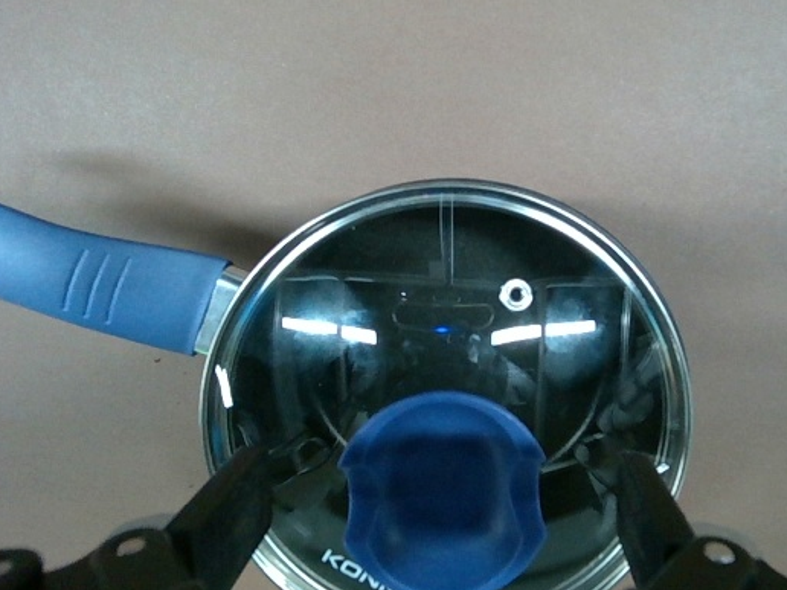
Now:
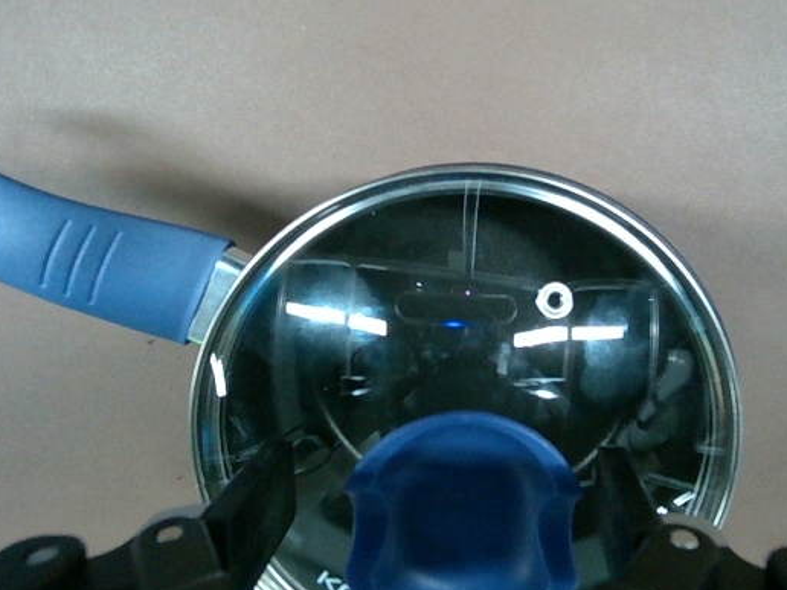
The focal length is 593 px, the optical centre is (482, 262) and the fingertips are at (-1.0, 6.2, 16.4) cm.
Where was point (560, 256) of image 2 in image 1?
[529, 259]
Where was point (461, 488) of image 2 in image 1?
[440, 460]
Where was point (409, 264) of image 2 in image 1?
[392, 275]
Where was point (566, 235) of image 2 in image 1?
[532, 240]
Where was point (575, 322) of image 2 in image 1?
[545, 317]
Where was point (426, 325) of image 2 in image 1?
[414, 330]
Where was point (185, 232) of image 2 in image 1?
[187, 255]
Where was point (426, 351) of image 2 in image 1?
[405, 344]
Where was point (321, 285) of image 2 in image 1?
[310, 294]
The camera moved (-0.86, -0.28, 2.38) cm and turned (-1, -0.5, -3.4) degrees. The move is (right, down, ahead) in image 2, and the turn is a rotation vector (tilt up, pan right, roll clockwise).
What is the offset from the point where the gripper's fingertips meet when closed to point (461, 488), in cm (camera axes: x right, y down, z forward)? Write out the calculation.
Match in image 1: (440, 460)
Lens distortion: small
With the camera's turn undone = (440, 460) rotated by (1, 0.5, 3.4) degrees = (434, 446)
Shift in y = 446 - 488 = -42 px
Pixels from centre = 446 - 262 = 184 px
Depth = (focal length * move down - pixels from centre * move ahead) / shift = (593 * (-0.28) - 184 * 2.38) / (-42) = (-166.04 - 437.92) / (-42) = -603.96 / (-42) = 14.4 cm
Right of the camera = (x - centre x) * depth / focal length = (461 - 482) * 14.4 / 593 = -0.5 cm
Down from the camera = (y - centre y) * depth / focal length = (488 - 262) * 14.4 / 593 = 5.5 cm
Offset = (right, down, depth) - fingertips = (-0.5, 5.5, 14.4) - (-1.0, 6.2, 16.4) = (0.5, -0.7, -2.0) cm
Between the fingers? yes
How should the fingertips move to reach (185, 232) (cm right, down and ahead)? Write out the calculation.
Match in image 1: (187, 255)
Lens distortion: small
With the camera's turn undone = (187, 255) rotated by (1, 0.5, 3.4) degrees = (194, 227)
Shift in x = 194 - 185 = 9 px, too small to triangulate
Depth: about 18.4 cm
Right of the camera = (x - centre x) * depth / focal length = (185 - 482) * 18.4 / 593 = -9.2 cm
Down from the camera = (y - centre y) * depth / focal length = (232 - 262) * 18.4 / 593 = -0.9 cm
Offset = (right, down, depth) - fingertips = (-9.2, -0.9, 18.4) - (-1.0, 6.2, 16.4) = (-8.2, -7.1, 2.0) cm
Between the fingers? no
